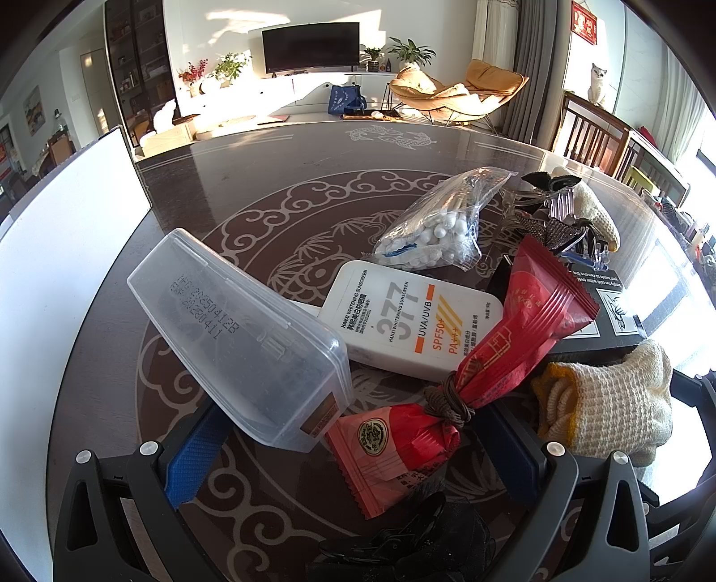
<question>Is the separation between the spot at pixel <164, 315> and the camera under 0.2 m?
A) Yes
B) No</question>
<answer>A)</answer>
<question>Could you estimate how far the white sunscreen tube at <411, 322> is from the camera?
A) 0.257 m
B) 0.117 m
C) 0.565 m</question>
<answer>B)</answer>
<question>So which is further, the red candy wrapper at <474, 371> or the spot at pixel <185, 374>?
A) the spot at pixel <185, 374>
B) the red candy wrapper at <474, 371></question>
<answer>A)</answer>
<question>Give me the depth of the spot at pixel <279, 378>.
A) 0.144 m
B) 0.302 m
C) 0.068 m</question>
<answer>C)</answer>
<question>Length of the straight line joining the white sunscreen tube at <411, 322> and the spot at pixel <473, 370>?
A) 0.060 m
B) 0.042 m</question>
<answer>B)</answer>
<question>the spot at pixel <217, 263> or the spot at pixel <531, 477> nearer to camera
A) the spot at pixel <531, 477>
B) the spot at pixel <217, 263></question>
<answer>A)</answer>
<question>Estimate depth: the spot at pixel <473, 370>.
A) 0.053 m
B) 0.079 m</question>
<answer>B)</answer>
